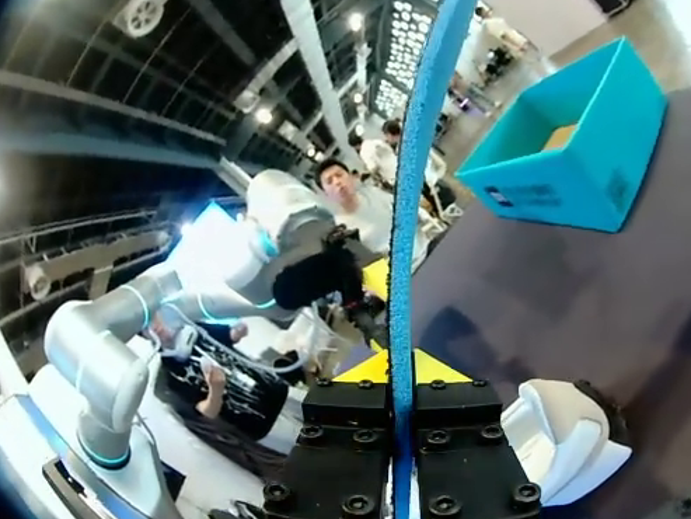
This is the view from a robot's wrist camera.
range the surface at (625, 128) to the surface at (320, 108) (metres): 7.91
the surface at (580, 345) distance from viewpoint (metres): 0.23
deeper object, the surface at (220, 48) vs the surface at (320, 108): surface at (320, 108)
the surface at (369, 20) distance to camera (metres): 5.55
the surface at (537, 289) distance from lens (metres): 0.35
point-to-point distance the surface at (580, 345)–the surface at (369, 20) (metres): 7.99
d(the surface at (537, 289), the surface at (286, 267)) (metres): 0.34
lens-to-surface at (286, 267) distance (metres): 0.32
